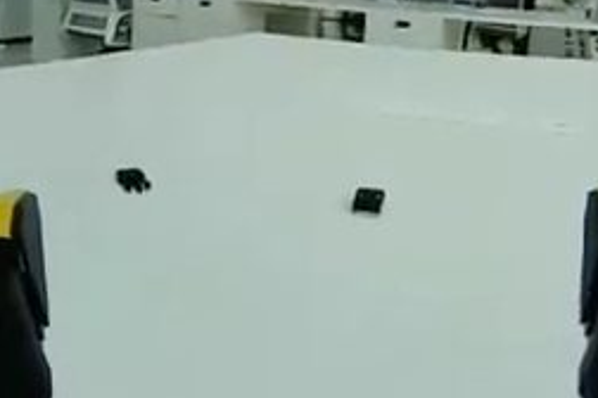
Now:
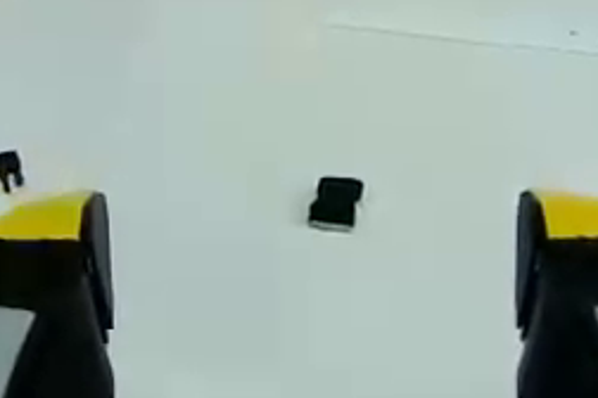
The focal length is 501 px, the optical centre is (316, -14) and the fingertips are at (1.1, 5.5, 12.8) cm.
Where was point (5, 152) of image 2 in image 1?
[131, 168]
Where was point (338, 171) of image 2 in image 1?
[368, 185]
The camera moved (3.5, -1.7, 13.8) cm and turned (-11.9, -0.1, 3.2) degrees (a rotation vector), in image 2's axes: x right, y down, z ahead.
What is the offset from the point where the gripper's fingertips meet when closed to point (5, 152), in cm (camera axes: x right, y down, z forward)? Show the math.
Match in image 1: (131, 168)
Lens distortion: too large to triangulate
Depth ≈ 21.5 cm
Right of the camera ≈ -16.2 cm
Down from the camera ≈ 8.7 cm
From the fingertips = (right, down, depth) - fingertips = (-16.2, 8.7, 21.5) - (1.1, 5.5, 12.8) = (-17.3, 3.2, 8.7) cm
Between the fingers? no
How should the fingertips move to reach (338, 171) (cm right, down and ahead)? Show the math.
Match in image 1: (368, 185)
Lens distortion: too large to triangulate
Depth ≈ 23.3 cm
Right of the camera ≈ 1.1 cm
Down from the camera ≈ 9.1 cm
From the fingertips = (right, down, depth) - fingertips = (1.1, 9.1, 23.3) - (1.1, 5.5, 12.8) = (0.0, 3.6, 10.5) cm
Between the fingers? no
